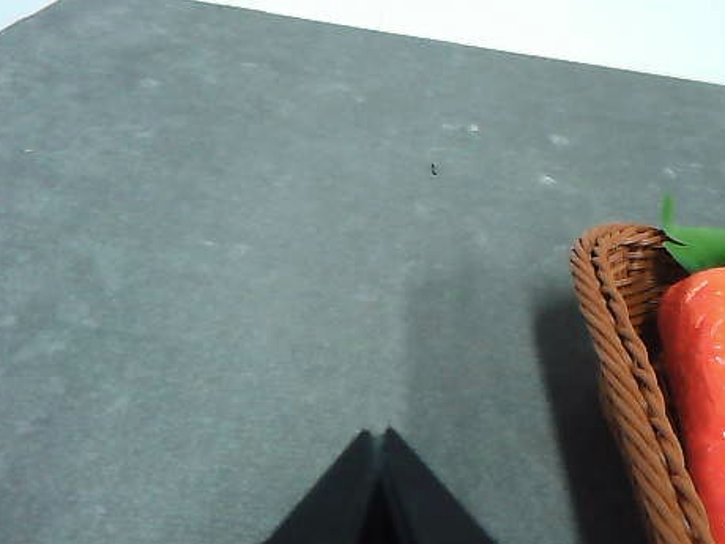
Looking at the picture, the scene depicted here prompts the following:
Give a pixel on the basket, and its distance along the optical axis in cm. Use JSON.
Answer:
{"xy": [620, 325], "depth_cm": 24.9}

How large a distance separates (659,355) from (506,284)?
4.16 inches

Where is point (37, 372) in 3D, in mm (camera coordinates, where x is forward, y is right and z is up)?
(291, -129, -40)

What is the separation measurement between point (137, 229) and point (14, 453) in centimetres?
15.2

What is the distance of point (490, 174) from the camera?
1.610ft

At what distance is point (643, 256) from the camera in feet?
0.999

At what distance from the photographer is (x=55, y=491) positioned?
247 mm

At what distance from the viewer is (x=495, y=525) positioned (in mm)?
255

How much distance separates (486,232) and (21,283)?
0.814ft

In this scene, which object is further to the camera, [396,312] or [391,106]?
[391,106]

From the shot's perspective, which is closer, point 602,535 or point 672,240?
point 602,535

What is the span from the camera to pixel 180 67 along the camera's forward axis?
579 mm

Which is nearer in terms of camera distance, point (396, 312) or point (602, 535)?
point (602, 535)

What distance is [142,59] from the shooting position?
58.3 centimetres

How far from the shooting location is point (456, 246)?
0.408 m

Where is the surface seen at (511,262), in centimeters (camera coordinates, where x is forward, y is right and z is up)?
(40.1, 8.4, 0.5)

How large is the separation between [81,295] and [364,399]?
0.140 meters

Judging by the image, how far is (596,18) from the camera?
0.699m
